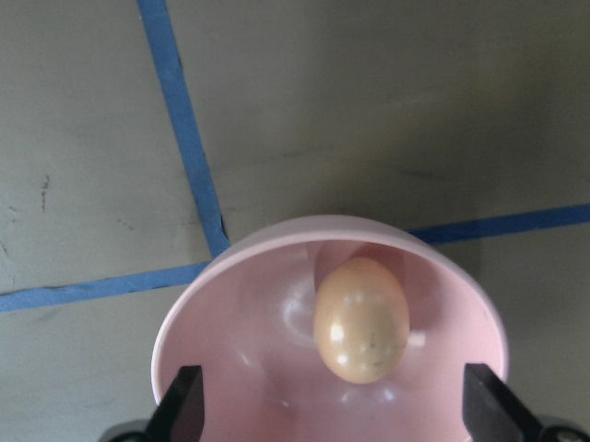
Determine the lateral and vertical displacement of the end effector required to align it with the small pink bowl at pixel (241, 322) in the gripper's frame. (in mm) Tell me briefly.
Go 39 mm to the left and 7 mm up.
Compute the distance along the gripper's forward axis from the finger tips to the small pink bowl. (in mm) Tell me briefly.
39 mm from the fingertips.
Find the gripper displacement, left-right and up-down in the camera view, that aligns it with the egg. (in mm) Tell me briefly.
Just 14 mm to the right and 18 mm up.
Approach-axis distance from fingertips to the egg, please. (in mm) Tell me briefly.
I'd say 20 mm.
